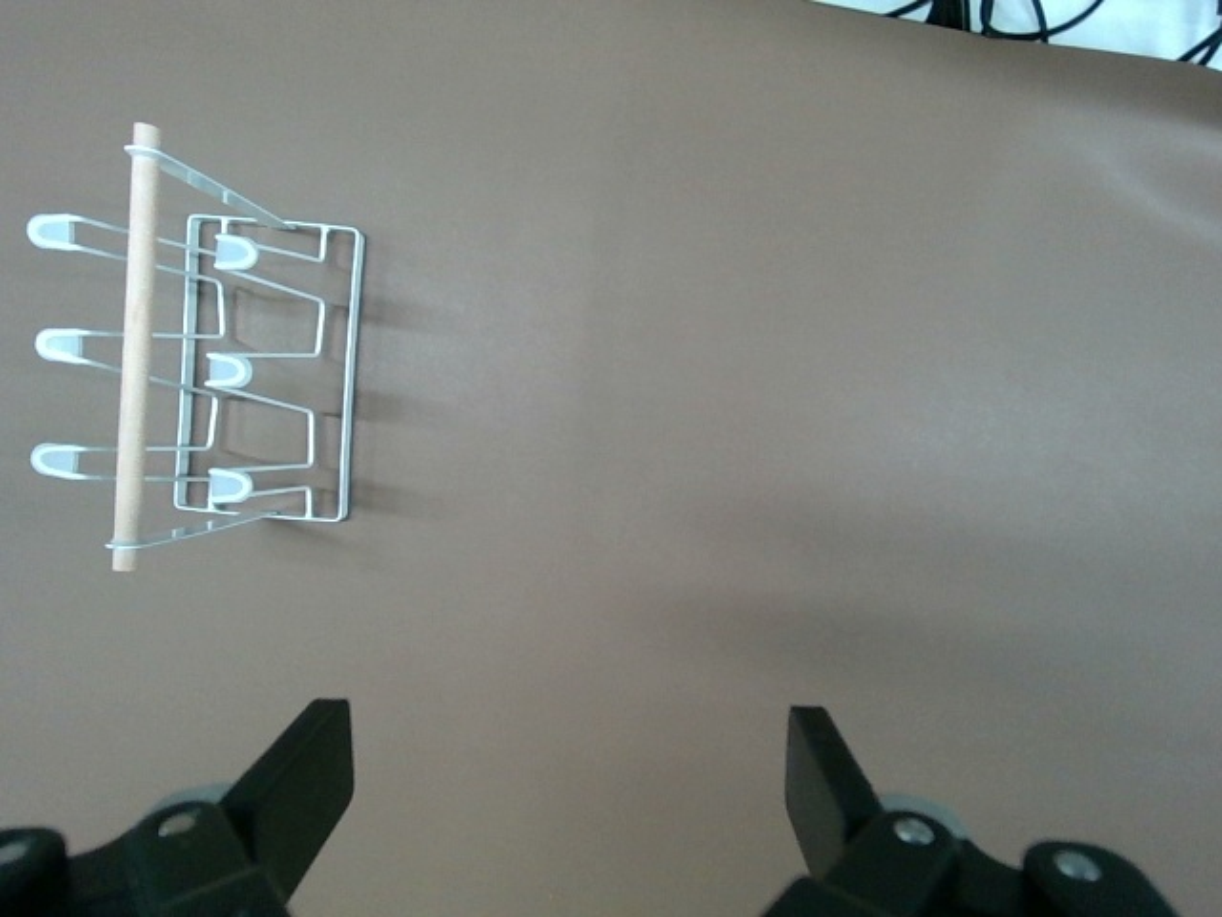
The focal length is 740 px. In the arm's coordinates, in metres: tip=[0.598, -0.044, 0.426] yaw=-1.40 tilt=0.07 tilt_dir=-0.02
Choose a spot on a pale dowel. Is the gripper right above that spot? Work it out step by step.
Pale dowel: at (142, 218)
Where the gripper would land: (598, 533)
Offset right in the image ≈ -0.247 m
Offset up in the image ≈ 0.200 m
Image right, in the arm's axes = (cos(yaw), sin(yaw)) = (cos(-1.40), sin(-1.40)) = (0.170, -0.985)
Image up, in the arm's axes = (-sin(yaw), cos(yaw)) = (0.985, 0.170)
Move = offset right × image right + offset up × image up = -0.247 × (0.170, -0.985) + 0.200 × (0.985, 0.170) = (0.155, 0.277) m
New position = tip + move = (0.598, -0.044) + (0.155, 0.277) = (0.753, 0.233) m
Length of the move = √(0.155² + 0.277²) = 0.317 m
Lined up (within 0.02 m)? 0.317 ≥ 0.02, so no
